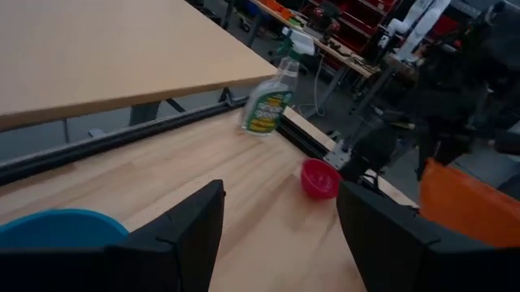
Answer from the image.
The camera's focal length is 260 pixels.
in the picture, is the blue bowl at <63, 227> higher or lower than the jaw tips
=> lower
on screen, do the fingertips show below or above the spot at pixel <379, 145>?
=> below
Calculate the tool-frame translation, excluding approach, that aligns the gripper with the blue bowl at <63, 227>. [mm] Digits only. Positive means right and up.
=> [-238, -131]
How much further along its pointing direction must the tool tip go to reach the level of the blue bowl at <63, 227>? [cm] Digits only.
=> 15.2
